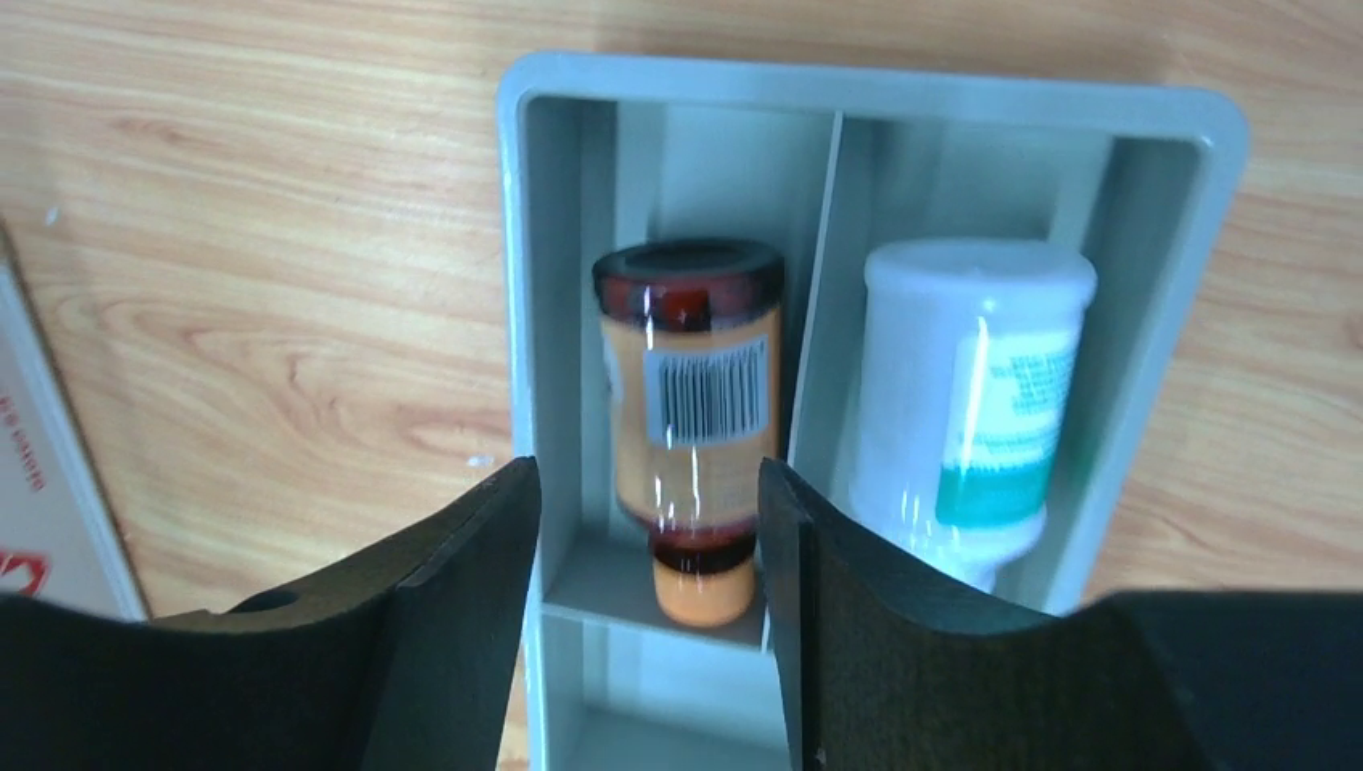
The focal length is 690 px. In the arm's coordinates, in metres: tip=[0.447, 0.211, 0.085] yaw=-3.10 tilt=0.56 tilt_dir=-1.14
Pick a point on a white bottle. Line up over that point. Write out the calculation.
White bottle: at (978, 304)
Where the gripper would land: (660, 450)
Error right in the picture ≈ 0.063 m
Error up in the picture ≈ 0.037 m
Picture right, in the arm's axes = (cos(yaw), sin(yaw)) = (cos(-3.10), sin(-3.10)) = (-0.999, -0.042)
Picture up, in the arm's axes = (-sin(yaw), cos(yaw)) = (0.042, -0.999)
Move = error right * picture right + error up * picture up = 0.063 * (-0.999, -0.042) + 0.037 * (0.042, -0.999) = (-0.061, -0.040) m
Target = tip + move = (0.447, 0.211) + (-0.061, -0.040) = (0.386, 0.171) m
Distance to move = sqrt((-0.061)^2 + (-0.040)^2) = 0.073 m
Lined up before moving (within 0.02 m)? 0.073 >= 0.02, so no
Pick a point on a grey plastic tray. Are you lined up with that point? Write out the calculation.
Grey plastic tray: at (1010, 153)
Where the gripper would land: (660, 450)
Error right in the picture ≈ 0.073 m
Error up in the picture ≈ 0.064 m
Picture right, in the arm's axes = (cos(yaw), sin(yaw)) = (cos(-3.10), sin(-3.10)) = (-0.999, -0.042)
Picture up, in the arm's axes = (-sin(yaw), cos(yaw)) = (0.042, -0.999)
Move = error right * picture right + error up * picture up = 0.073 * (-0.999, -0.042) + 0.064 * (0.042, -0.999) = (-0.070, -0.067) m
Target = tip + move = (0.447, 0.211) + (-0.070, -0.067) = (0.377, 0.144) m
Distance to move = sqrt((-0.070)^2 + (-0.067)^2) = 0.097 m
Lined up (within 0.02 m)? 0.097 >= 0.02, so no
